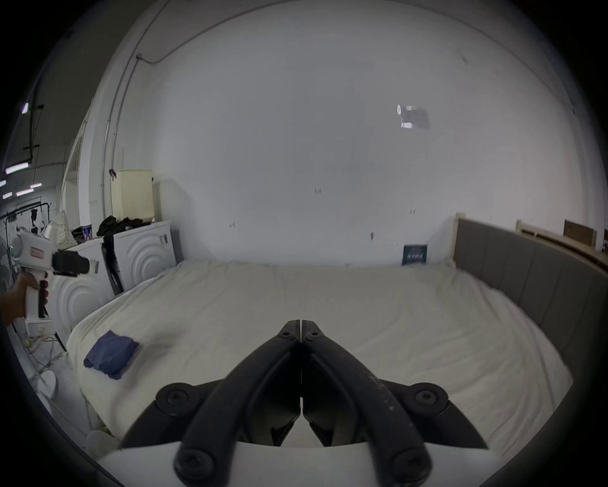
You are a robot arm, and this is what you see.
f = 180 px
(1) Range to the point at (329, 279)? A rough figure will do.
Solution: 907 millimetres
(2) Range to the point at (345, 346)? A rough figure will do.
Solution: 459 millimetres
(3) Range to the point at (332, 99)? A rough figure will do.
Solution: 912 millimetres
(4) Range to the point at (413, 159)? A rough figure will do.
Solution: 925 millimetres
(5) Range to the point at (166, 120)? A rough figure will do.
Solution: 1173 millimetres
